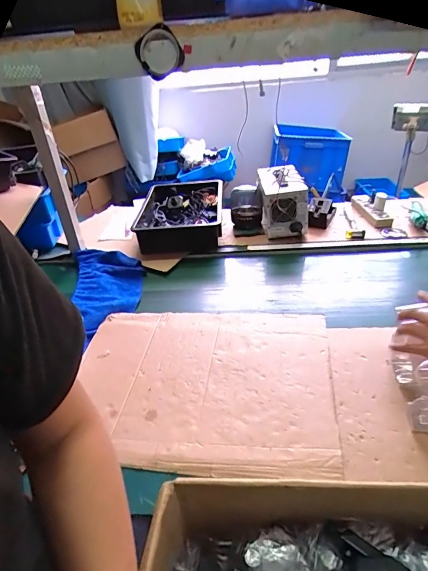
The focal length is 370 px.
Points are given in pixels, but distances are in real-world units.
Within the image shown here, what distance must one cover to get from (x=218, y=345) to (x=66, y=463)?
50.0cm

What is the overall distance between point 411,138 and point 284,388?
142.5 centimetres

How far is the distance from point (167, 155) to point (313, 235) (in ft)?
4.456

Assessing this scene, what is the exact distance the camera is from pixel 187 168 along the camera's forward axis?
2.171 m

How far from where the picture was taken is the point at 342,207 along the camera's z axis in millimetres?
1158

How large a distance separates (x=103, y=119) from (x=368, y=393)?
181.8 centimetres

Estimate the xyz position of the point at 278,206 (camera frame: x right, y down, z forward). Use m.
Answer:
(0.167, -0.206, 0.970)

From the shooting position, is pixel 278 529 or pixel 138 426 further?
pixel 138 426

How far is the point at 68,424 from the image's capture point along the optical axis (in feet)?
1.074

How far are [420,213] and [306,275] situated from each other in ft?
1.182

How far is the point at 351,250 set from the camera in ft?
3.417

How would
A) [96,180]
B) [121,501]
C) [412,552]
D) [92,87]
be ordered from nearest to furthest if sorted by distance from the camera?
[121,501]
[412,552]
[92,87]
[96,180]

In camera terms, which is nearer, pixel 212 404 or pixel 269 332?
pixel 212 404

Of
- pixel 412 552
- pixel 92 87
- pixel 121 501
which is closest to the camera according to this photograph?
pixel 121 501

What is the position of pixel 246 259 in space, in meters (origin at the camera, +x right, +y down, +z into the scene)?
(0.095, -0.077, 1.093)

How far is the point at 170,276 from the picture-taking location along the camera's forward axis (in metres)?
1.039

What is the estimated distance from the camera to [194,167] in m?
2.145

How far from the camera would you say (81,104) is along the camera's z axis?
190.5 centimetres

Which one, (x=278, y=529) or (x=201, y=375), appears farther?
(x=201, y=375)

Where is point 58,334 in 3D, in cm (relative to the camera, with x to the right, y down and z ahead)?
(-12.6, 4.0, 30.2)

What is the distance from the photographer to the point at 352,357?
0.716m

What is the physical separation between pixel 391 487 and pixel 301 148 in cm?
172.1

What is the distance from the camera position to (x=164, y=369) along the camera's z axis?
2.463ft
